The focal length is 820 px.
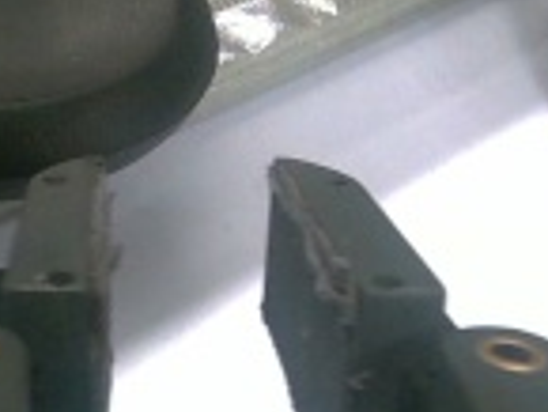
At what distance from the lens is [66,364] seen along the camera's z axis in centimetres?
8.0

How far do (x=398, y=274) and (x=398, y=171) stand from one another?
10.5 centimetres

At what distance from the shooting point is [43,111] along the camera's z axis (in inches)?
5.23

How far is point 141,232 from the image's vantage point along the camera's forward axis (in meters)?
0.16

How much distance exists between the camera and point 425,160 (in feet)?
0.63

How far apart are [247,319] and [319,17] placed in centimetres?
8.8

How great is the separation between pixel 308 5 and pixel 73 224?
133 mm

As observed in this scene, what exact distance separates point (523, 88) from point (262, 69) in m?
0.07

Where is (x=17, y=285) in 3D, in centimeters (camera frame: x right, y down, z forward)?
(-2.6, 0.8, 7.9)

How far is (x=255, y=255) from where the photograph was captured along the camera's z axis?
0.17 meters

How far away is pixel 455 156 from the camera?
0.19 m

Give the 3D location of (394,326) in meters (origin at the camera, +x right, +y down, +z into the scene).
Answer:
(0.011, 0.012, 0.082)

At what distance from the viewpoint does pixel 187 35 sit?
0.15 metres

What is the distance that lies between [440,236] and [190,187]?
0.173 ft

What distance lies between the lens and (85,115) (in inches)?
5.39

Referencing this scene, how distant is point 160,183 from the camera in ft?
0.56

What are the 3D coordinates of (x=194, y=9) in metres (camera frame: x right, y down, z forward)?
(-0.016, -0.038, 0.159)

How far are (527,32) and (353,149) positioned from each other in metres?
0.07
